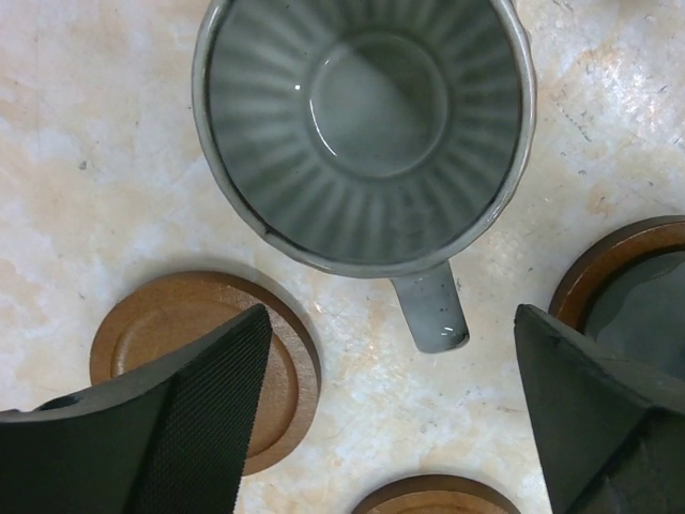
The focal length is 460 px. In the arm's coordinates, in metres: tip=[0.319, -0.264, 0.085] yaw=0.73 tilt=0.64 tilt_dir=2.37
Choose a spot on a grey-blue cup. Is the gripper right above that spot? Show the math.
Grey-blue cup: pixel (363, 96)
Going straight down, the gripper lands at: (399, 265)
Gap right in the picture: about -0.015 m
Gap up in the picture: about 0.072 m
Picture right, in the arm's axes = (cos(yaw), sin(yaw)) = (cos(0.73), sin(0.73)) = (0.745, 0.667)
Picture up, in the arm's axes = (-sin(yaw), cos(yaw)) = (-0.667, 0.745)
Move = gap right * picture right + gap up * picture up = -0.015 * (0.745, 0.667) + 0.072 * (-0.667, 0.745) = (-0.059, 0.044) m
New position = tip + move = (0.319, -0.264) + (-0.059, 0.044) = (0.260, -0.220) m
Length of the move = sqrt((-0.059)^2 + 0.044^2) = 0.074 m
Lined up (within 0.02 m)? 0.074 >= 0.02, so no
